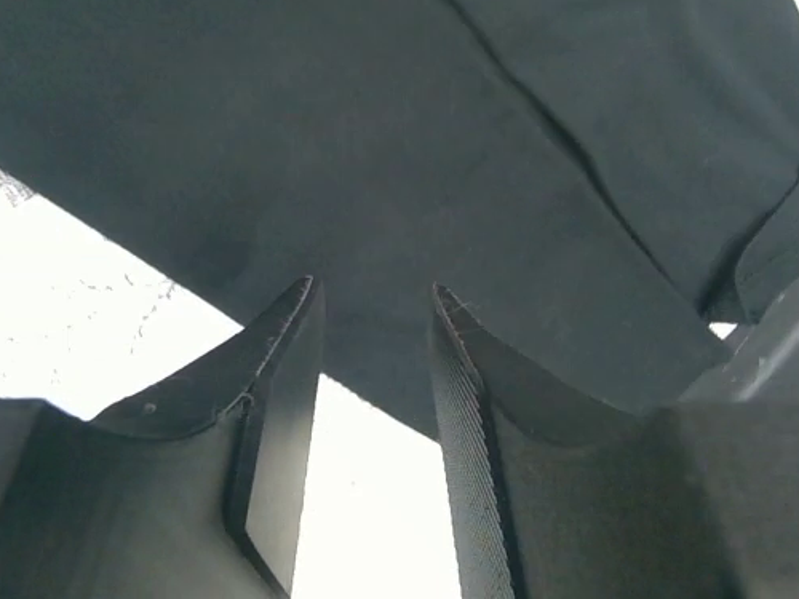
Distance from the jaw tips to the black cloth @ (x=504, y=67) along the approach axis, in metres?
0.10 metres
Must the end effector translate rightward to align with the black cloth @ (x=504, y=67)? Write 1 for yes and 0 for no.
1
